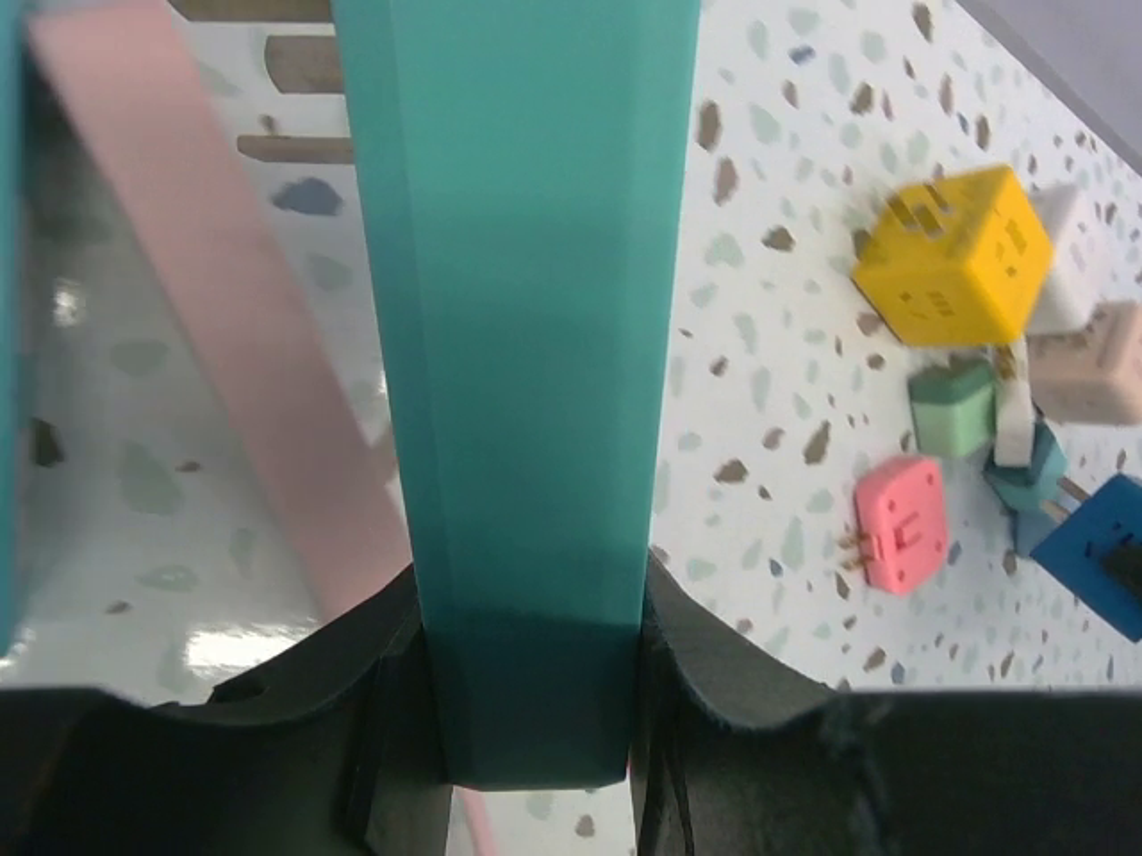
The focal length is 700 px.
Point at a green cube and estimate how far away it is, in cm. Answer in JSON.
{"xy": [953, 396], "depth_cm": 35.7}
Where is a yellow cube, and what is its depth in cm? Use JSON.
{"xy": [953, 266], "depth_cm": 30.0}
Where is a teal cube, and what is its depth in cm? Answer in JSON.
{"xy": [1025, 489], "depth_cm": 41.1}
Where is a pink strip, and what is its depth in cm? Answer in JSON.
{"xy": [116, 63], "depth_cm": 16.7}
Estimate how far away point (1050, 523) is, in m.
0.430
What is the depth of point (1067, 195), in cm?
34.7
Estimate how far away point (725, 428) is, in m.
0.305
